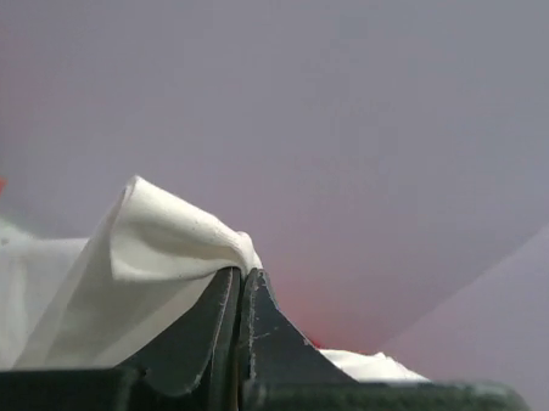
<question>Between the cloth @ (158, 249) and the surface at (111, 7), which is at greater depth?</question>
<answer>The surface at (111, 7) is farther.</answer>
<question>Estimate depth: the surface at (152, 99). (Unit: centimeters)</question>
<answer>That's 71.0 centimeters.</answer>
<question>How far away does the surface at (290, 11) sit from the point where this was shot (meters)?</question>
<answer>Roughly 0.670 meters.</answer>
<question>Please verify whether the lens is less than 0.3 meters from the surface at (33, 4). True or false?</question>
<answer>False</answer>
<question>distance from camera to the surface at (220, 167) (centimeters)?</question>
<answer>Close to 80.0 centimeters.</answer>
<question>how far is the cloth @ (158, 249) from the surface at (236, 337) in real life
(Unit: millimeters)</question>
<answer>I get 59 millimeters.</answer>
